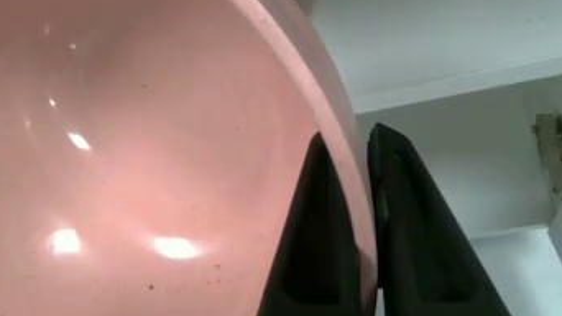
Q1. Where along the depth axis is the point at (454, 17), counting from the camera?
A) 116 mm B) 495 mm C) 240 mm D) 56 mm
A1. C

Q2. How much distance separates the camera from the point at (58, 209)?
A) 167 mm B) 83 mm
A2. A

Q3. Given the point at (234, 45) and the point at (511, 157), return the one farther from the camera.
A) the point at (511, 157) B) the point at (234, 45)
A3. A

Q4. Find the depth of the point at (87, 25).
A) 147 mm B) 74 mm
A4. A

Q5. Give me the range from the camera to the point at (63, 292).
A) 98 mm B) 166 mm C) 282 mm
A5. B

